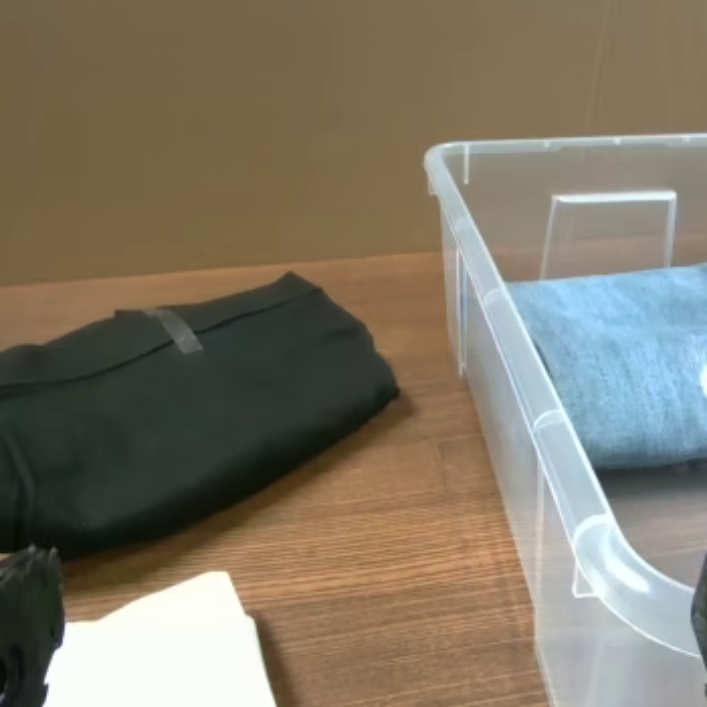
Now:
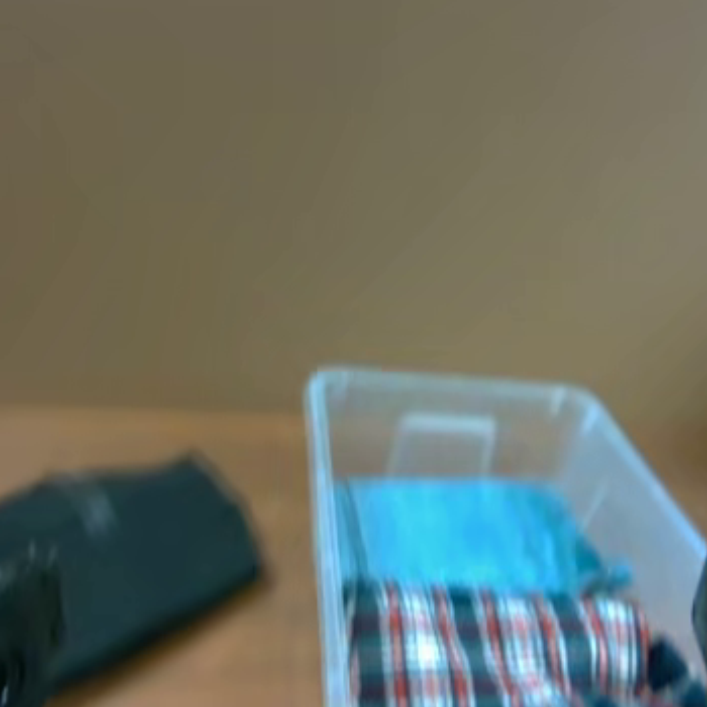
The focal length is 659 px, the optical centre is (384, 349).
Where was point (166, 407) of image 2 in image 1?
[257, 255]
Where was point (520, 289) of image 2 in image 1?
[678, 35]
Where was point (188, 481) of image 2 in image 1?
[290, 299]
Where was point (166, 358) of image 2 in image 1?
[247, 192]
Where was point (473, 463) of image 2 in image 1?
[653, 249]
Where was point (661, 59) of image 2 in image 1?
out of view
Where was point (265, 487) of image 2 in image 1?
[385, 319]
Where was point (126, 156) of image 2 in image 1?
out of view
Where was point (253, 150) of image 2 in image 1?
out of view
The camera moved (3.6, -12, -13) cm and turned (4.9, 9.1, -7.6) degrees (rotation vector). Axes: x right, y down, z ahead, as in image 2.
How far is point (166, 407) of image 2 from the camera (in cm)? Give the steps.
In image 1: (257, 255)
Lens distortion: small
With the camera's turn undone = (257, 255) rotated by (-4.9, -9.1, 7.6) degrees = (157, 286)
Parallax in y = 286 - 407 = -121 px
Pixels from centre = 286 - 349 = -63 px
Depth = (focal length · move down - pixels from centre · move ahead) / parallax = (659 · (-12) - (-63) · (-13)) / (-121) = (-7908 - 819) / (-121) = -8727 / (-121) = 72.1 cm
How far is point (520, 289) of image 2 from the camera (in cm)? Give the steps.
In image 1: (678, 35)
Lens distortion: small
With the camera's turn undone = (678, 35) rotated by (-4.9, -9.1, 7.6) degrees = (584, 148)
Parallax in y = 148 - 289 = -141 px
Pixels from centre = 148 - 349 = -201 px
Depth = (focal length · move down - pixels from centre · move ahead) / parallax = (659 · (-12) - (-201) · (-13)) / (-141) = (-7908 - 2613) / (-141) = -10521 / (-141) = 74.6 cm
